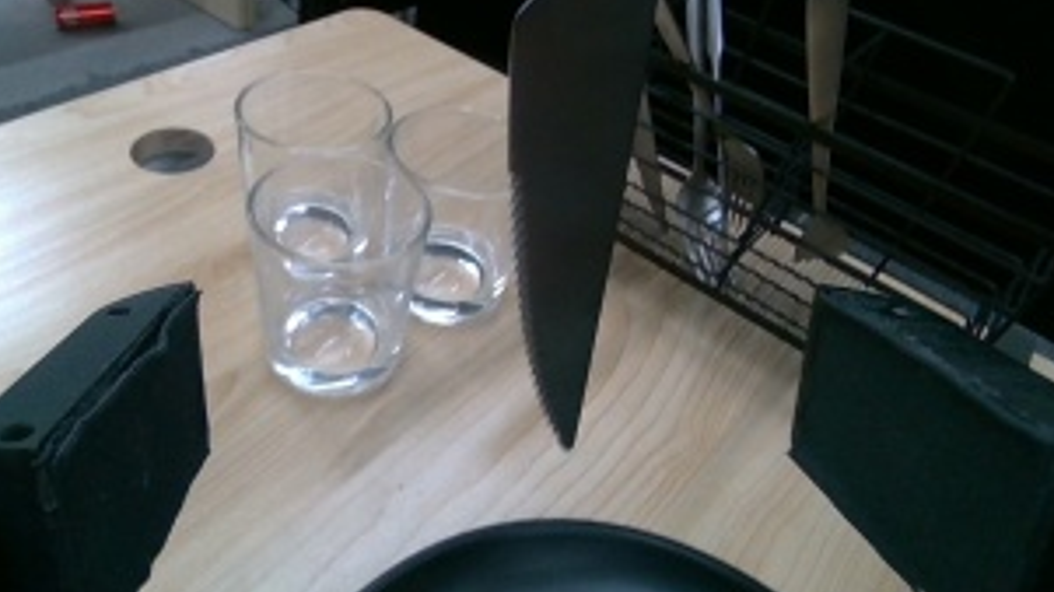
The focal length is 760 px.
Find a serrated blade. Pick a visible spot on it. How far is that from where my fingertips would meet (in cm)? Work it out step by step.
Where the fingertips would meet: at (497, 333), depth ≈ 11.4 cm
Serrated blade: at (576, 127), depth ≈ 12.7 cm
Forward = object depth - fingertip depth = 12.7 - 11.4 = 1.3 cm
Right of the fingertips ≈ 1.4 cm
Down from the fingertips ≈ -3.3 cm
Total distance = √(forward² + right² + down²) = √(1.3² + 1.4² + (-3.3)²) = 3.8 cm
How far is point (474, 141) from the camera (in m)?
0.378
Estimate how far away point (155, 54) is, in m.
1.865
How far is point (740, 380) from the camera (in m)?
0.381
